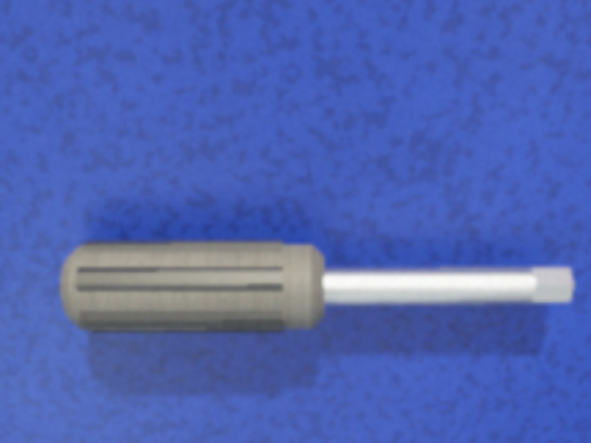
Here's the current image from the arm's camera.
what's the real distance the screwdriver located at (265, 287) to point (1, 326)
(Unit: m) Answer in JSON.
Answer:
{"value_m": 0.082}
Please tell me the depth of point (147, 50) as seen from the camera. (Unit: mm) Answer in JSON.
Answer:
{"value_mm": 178}
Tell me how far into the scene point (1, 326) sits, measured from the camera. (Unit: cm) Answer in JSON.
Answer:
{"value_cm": 20.5}
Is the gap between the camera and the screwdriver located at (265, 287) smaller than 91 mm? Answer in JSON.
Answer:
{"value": false}
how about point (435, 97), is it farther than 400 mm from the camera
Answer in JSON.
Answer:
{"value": false}
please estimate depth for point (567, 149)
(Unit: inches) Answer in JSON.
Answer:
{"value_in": 7.3}
